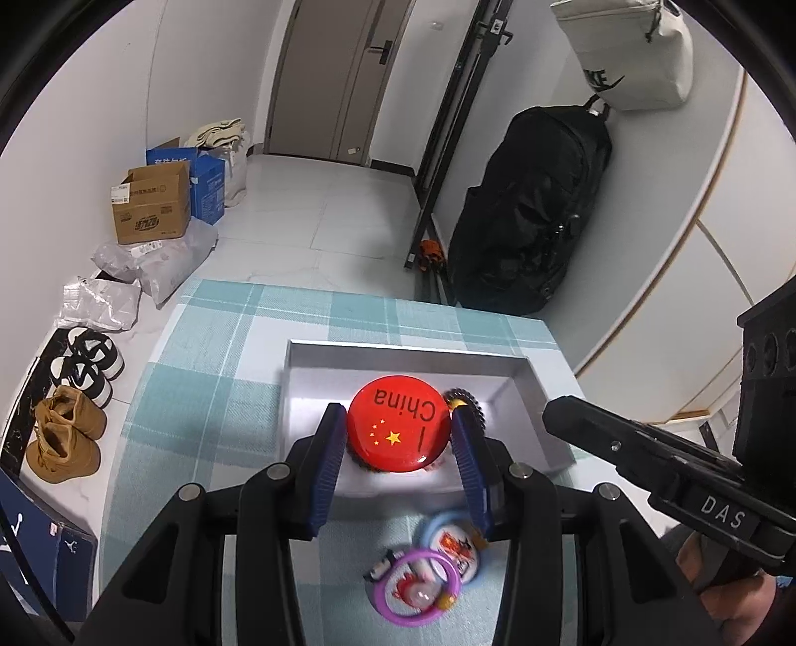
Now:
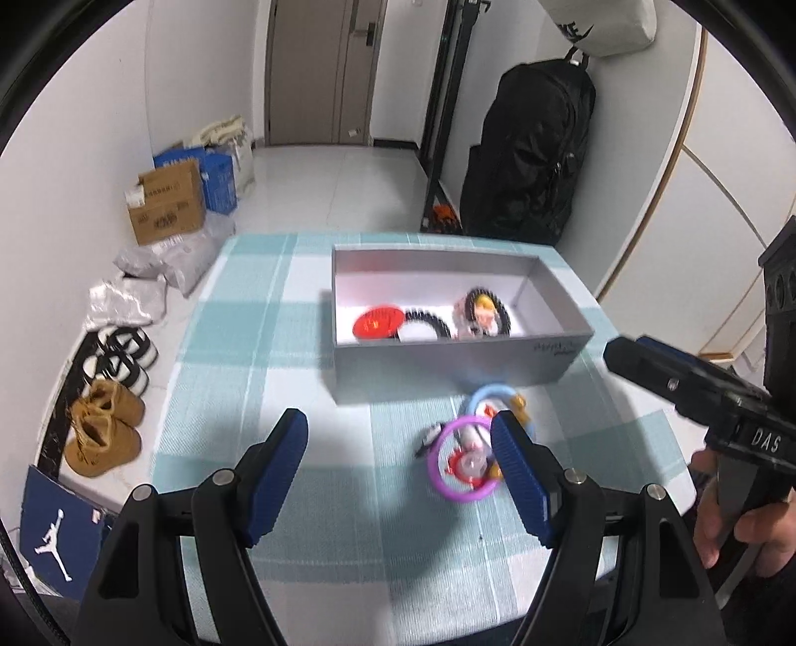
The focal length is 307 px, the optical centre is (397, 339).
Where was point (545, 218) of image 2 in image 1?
[537, 280]
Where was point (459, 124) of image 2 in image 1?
[460, 158]
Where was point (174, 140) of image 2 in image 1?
[171, 136]
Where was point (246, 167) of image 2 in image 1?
[238, 174]
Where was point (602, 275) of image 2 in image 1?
[590, 348]
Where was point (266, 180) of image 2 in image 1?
[258, 189]
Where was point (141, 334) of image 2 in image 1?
[108, 344]
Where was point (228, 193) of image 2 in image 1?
[215, 200]
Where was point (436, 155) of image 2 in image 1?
[432, 187]
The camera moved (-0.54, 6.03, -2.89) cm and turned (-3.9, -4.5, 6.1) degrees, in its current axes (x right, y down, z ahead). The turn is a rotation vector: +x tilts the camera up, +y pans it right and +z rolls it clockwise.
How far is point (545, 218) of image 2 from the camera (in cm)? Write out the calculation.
Same point in image 1: (537, 280)
Lens distortion: too large to triangulate
Depth ≈ 47.6 cm
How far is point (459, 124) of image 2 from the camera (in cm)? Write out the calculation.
Same point in image 1: (460, 158)
Lens distortion: too large to triangulate
Depth ≈ 104.4 cm
